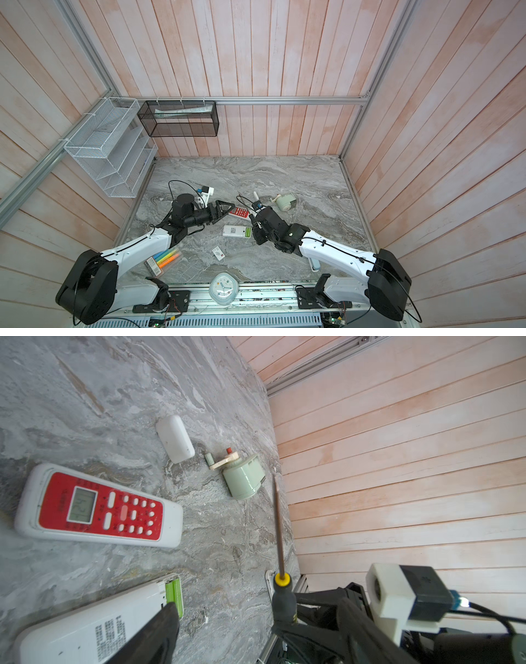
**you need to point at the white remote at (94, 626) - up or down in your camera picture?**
Down.

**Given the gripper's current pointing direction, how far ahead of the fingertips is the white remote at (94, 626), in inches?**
1.2 inches.

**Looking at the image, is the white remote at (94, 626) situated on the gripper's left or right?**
Left.

